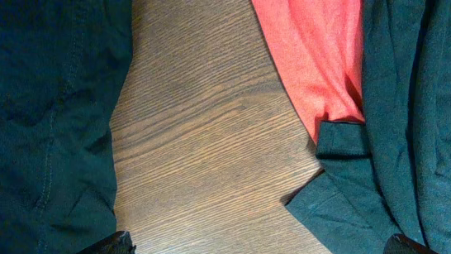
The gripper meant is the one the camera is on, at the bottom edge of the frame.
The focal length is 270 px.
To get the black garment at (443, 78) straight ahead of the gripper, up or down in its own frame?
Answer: up
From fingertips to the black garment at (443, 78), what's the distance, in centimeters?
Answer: about 21.1 cm
